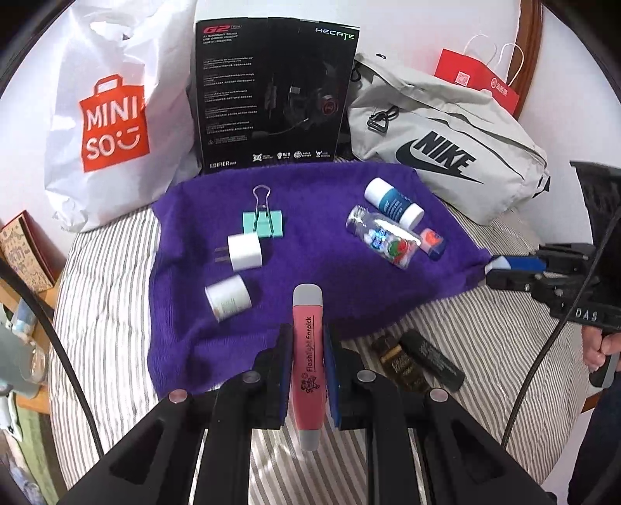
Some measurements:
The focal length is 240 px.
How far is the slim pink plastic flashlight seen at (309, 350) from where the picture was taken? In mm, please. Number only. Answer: 107
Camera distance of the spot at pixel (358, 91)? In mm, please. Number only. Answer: 279
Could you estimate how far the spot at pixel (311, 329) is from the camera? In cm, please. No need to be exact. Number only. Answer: 11
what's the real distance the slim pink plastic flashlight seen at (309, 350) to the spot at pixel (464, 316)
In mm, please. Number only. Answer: 205
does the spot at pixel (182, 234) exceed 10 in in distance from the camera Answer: no
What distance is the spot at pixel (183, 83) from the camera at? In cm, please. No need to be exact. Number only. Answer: 18
